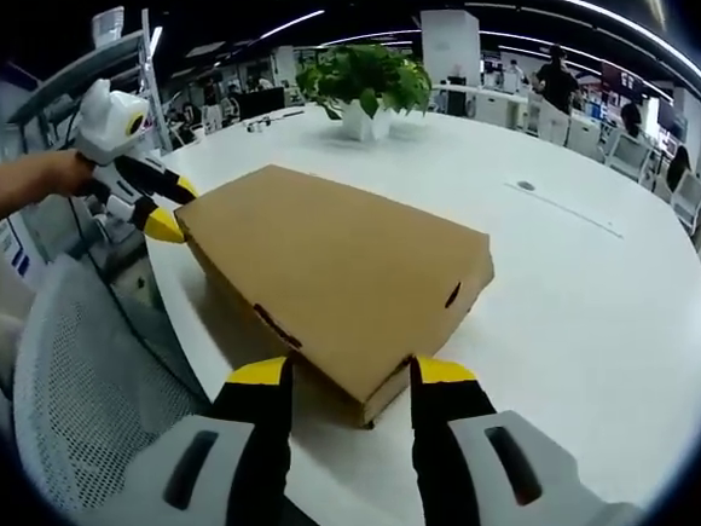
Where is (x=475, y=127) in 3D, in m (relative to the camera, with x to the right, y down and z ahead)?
(0.470, -0.499, 0.771)

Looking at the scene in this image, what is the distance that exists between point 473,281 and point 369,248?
2.81 inches

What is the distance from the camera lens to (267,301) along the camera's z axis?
0.134 m

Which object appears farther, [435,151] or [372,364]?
[435,151]

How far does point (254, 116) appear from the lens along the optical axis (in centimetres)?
237.9

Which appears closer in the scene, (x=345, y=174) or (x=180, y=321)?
(x=180, y=321)

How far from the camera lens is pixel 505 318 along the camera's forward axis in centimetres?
21.9

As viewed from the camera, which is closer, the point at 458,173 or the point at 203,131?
the point at 458,173

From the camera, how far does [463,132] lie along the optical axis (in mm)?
713

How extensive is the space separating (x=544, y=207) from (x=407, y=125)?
0.607 meters

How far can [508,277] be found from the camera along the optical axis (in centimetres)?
25.7

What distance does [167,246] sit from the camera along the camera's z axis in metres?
0.377

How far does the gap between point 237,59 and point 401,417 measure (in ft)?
23.054

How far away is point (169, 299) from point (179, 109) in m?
6.248

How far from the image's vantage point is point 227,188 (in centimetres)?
26.3

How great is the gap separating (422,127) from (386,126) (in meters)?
0.175

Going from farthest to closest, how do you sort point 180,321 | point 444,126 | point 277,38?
point 277,38
point 444,126
point 180,321

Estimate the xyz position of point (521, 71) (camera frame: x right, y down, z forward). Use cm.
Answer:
(370.5, -401.4, 333.8)

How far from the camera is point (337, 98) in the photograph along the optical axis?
1.889 ft

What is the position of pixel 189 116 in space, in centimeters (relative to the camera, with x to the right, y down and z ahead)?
(-342.1, -302.9, 391.6)

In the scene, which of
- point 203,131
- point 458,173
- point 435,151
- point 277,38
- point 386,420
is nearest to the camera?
point 386,420

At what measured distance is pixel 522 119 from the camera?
87.59 inches

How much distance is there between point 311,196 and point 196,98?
21.584 ft
